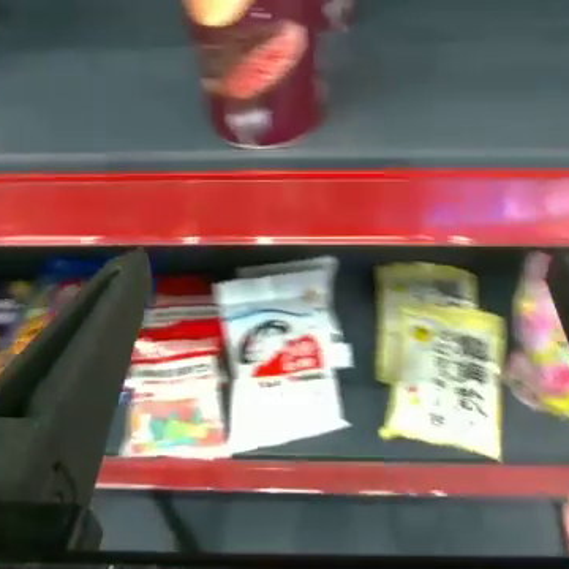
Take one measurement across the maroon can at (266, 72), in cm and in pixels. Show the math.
Actual size ≈ 5.4 cm
Opposite edges: (202, 75), (314, 71)
Size in the image = √((314 - 202)² + (75 - 71)²) = 112 px
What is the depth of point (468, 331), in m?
0.659
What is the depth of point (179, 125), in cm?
29.2
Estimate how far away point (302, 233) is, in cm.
27.2
